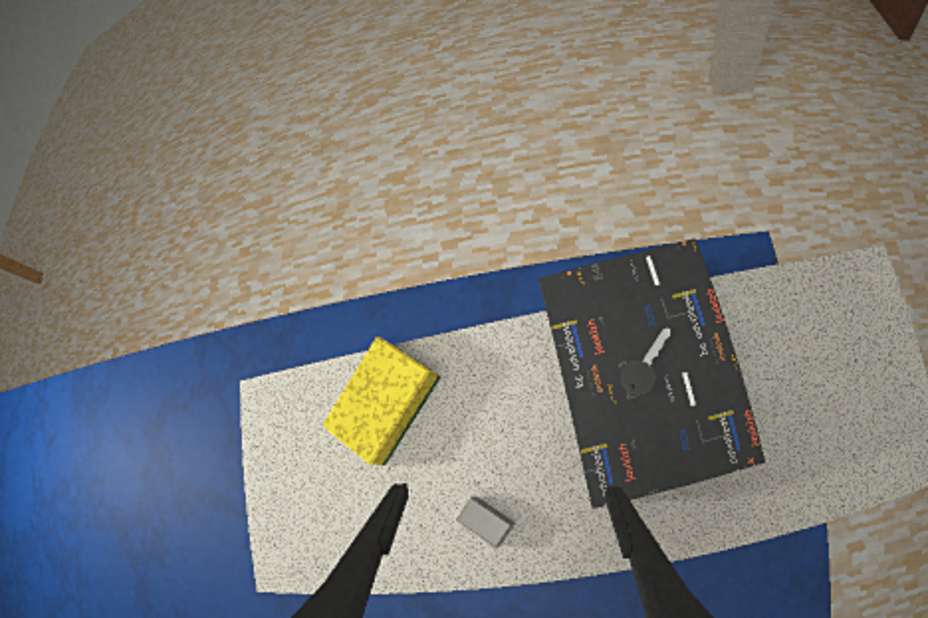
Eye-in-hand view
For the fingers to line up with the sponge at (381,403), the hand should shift 10 cm to the left.
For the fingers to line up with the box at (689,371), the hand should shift 12 cm to the right.
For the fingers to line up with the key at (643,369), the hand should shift 9 cm to the right.
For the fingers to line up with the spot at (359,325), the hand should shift 14 cm to the left.
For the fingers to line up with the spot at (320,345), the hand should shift 18 cm to the left.
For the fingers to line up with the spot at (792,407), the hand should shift 22 cm to the right.
